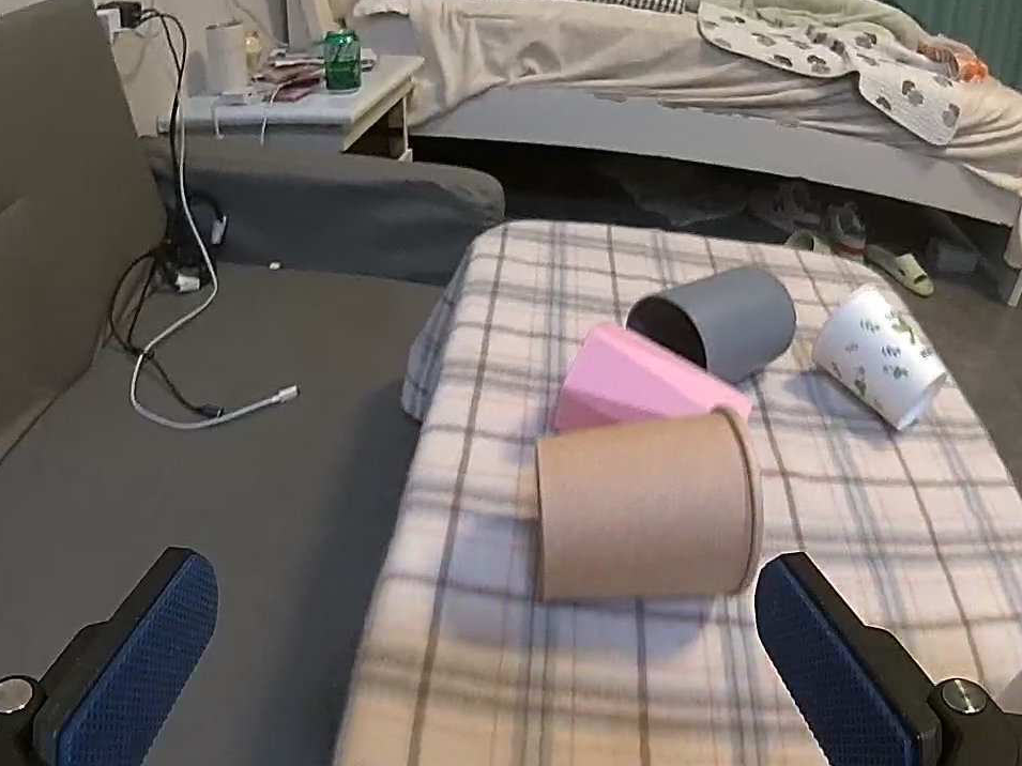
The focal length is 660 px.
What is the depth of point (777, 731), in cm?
23.4
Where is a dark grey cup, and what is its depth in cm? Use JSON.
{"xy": [731, 324], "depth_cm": 37.6}
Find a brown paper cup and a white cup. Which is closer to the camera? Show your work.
Brown paper cup: at (647, 507), depth ≈ 25.0 cm
White cup: at (873, 348), depth ≈ 37.6 cm
Comparison: 25.0 < 37.6
Closer to the camera: brown paper cup
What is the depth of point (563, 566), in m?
0.255
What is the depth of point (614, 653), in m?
0.271
